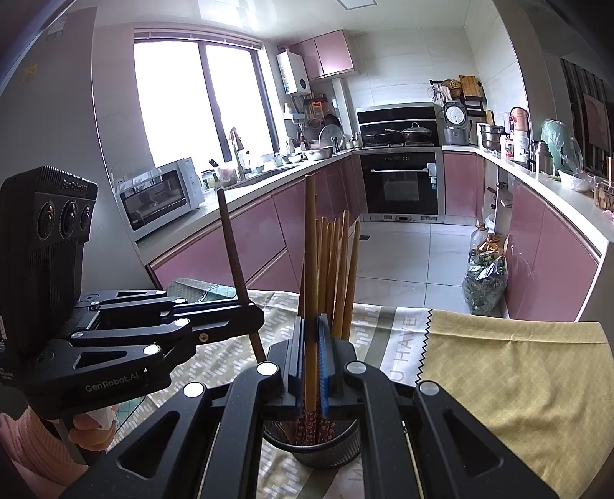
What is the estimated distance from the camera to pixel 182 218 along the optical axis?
886 mm

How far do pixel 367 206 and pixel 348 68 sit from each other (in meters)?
1.59

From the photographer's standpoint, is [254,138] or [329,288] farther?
[254,138]

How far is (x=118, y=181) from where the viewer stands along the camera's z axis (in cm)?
85.8

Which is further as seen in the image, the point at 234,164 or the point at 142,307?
the point at 234,164

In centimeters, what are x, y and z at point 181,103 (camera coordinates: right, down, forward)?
(-90.9, -116.3, 121.1)

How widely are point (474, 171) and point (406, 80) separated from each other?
4.209 feet

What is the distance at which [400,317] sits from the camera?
0.31 metres

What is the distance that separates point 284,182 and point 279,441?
4.237 ft

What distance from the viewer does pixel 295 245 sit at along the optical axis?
55.54 inches

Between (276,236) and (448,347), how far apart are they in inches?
42.78

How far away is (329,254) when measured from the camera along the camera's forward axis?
0.541ft

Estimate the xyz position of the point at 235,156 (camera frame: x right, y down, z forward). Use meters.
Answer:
(-0.524, -0.791, 1.517)

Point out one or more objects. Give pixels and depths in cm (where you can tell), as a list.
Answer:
- holder (326,455): 14.5 cm
- bottle (477,238): 133.3 cm
- lighter chopstick (309,246)
- yellow cloth (518,376)
- dark chopstick (230,246)

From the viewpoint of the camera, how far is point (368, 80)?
2.03 metres

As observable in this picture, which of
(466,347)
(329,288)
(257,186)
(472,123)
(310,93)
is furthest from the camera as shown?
(310,93)

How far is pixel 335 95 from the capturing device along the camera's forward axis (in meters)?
2.25

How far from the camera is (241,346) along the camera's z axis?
336 mm
